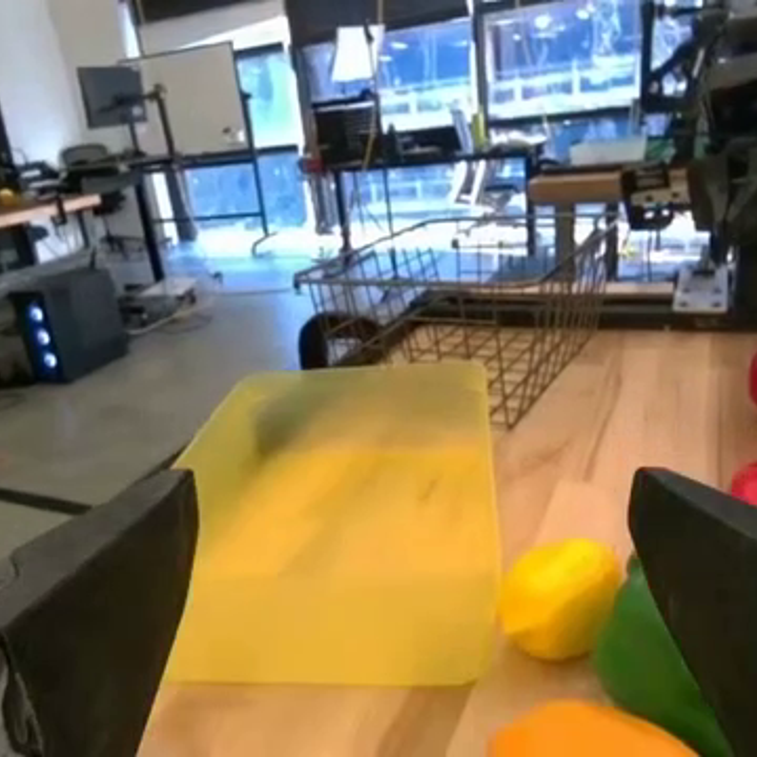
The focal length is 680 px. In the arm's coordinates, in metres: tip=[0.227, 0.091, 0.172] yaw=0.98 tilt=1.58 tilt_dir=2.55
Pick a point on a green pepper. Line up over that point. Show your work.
Green pepper: at (642, 669)
Spot straight below the gripper: below the picture
Offset right in the picture ≈ 0.081 m
Offset up in the picture ≈ 0.101 m
Picture right, in the arm's axes = (cos(yaw), sin(yaw)) = (cos(0.98), sin(0.98)) = (0.557, 0.830)
Picture up, in the arm's axes = (-sin(yaw), cos(yaw)) = (-0.830, 0.557)
Move = offset right * picture right + offset up * picture up = 0.081 * (0.557, 0.830) + 0.101 * (-0.830, 0.557) = (-0.039, 0.123) m
New position = tip + move = (0.227, 0.091) + (-0.039, 0.123) = (0.188, 0.214) m
Distance to move = sqrt((-0.039)^2 + 0.123^2) = 0.129 m
Lined up already (within 0.02 m)? 0.129 >= 0.02, so no
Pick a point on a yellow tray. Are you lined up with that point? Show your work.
Yellow tray: at (337, 455)
Spot straight below the gripper: below the picture
Offset right in the picture ≈ -0.042 m
Offset up in the picture ≈ 0.388 m
Picture right, in the arm's axes = (cos(yaw), sin(yaw)) = (cos(0.98), sin(0.98)) = (0.557, 0.830)
Picture up, in the arm's axes = (-sin(yaw), cos(yaw)) = (-0.830, 0.557)
Move = offset right * picture right + offset up * picture up = -0.042 * (0.557, 0.830) + 0.388 * (-0.830, 0.557) = (-0.345, 0.181) m
New position = tip + move = (0.227, 0.091) + (-0.345, 0.181) = (-0.118, 0.272) m
Distance to move = sqrt((-0.345)^2 + 0.181^2) = 0.390 m
Lined up (within 0.02 m)? 0.390 >= 0.02, so no
